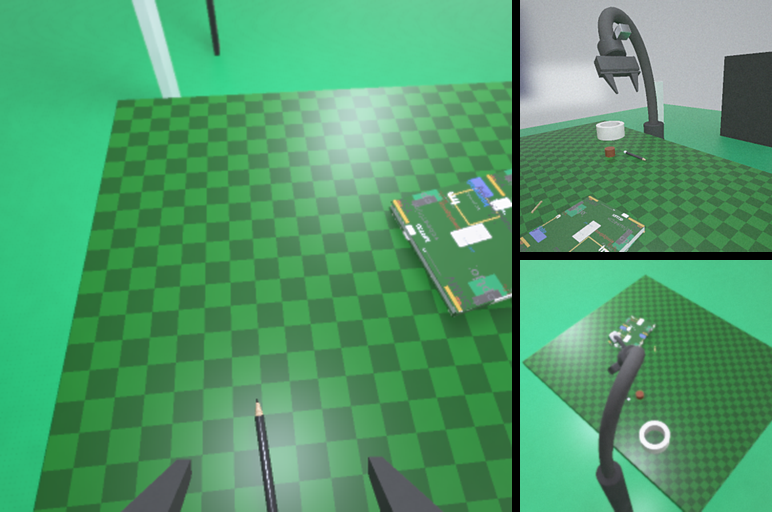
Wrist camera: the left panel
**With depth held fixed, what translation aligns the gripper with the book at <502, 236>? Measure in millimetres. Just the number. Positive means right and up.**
226, 68

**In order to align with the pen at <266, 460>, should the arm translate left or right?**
left

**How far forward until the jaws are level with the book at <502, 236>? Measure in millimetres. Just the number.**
254

